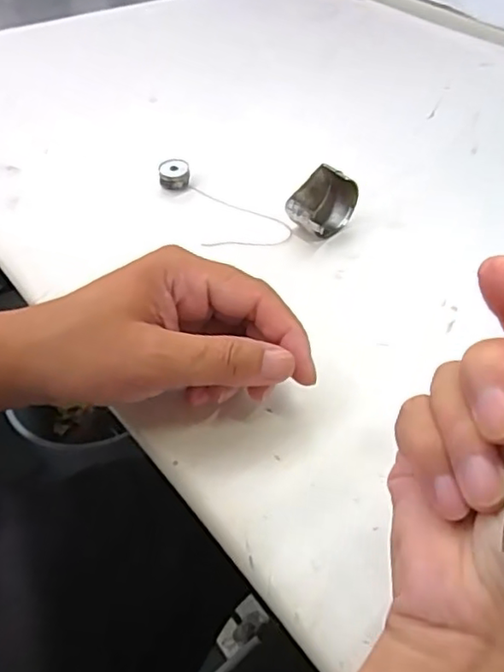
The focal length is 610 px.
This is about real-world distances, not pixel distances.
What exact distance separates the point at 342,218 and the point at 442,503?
0.248 meters

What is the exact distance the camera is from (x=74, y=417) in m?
1.063

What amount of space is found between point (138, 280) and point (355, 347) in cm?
13.2

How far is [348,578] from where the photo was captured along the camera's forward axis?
263 millimetres

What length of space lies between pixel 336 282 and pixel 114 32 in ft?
1.490

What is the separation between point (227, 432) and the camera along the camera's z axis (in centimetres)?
30.9

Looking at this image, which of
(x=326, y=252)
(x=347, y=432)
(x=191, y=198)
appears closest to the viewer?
(x=347, y=432)

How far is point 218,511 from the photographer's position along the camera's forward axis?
284 mm

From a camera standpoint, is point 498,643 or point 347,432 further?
point 347,432

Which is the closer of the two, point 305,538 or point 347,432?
point 305,538

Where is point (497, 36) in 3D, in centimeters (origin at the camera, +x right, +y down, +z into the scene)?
(30.0, -36.4, 68.0)

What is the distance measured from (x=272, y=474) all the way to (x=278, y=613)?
0.057 meters

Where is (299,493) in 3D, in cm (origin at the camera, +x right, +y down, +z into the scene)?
(2.2, 7.0, 28.7)

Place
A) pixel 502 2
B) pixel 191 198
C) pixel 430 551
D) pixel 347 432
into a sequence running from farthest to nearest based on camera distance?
pixel 502 2, pixel 191 198, pixel 347 432, pixel 430 551

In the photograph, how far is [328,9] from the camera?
0.727 m

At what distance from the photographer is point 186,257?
0.957ft

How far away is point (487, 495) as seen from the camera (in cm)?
18.5

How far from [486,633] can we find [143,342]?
164mm

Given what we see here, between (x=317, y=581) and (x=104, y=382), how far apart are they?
0.120 meters

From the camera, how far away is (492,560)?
0.180 meters

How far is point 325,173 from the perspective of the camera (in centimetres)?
40.2

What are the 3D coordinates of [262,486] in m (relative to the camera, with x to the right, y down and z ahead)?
(0.006, 0.067, 0.290)

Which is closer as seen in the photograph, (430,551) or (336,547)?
(430,551)
